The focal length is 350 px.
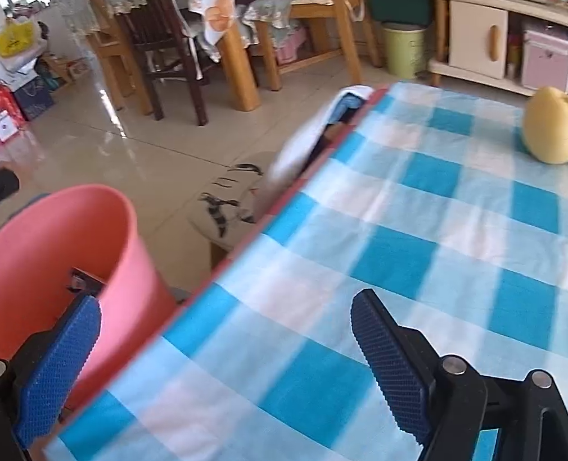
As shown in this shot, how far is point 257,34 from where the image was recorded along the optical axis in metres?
1.350

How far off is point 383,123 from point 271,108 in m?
1.125

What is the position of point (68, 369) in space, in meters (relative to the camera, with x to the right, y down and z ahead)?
(-0.060, 0.042, 0.080)

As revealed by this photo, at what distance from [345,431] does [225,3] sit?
4.473 ft

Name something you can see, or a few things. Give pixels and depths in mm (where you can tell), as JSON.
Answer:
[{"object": "yellow pear", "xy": [554, 132]}, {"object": "low cabinet", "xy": [474, 39], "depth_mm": 1064}]

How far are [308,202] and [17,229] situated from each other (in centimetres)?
31.2

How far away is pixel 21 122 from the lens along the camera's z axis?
85.42 inches

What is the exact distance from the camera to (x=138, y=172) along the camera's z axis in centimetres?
128.6

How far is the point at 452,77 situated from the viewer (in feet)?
4.302

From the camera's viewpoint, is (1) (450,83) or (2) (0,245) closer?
(2) (0,245)

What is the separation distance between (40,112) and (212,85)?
182.2cm

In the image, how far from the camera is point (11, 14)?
1931 mm

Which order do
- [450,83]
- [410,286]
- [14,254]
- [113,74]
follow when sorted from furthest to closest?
[113,74] → [450,83] → [14,254] → [410,286]

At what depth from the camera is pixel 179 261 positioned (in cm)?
92.1

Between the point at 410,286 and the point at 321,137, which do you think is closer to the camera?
the point at 410,286

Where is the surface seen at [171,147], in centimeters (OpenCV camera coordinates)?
(-46.4, -34.7, 136.2)

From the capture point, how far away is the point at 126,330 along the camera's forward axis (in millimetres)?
237

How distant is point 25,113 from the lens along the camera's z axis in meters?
2.204
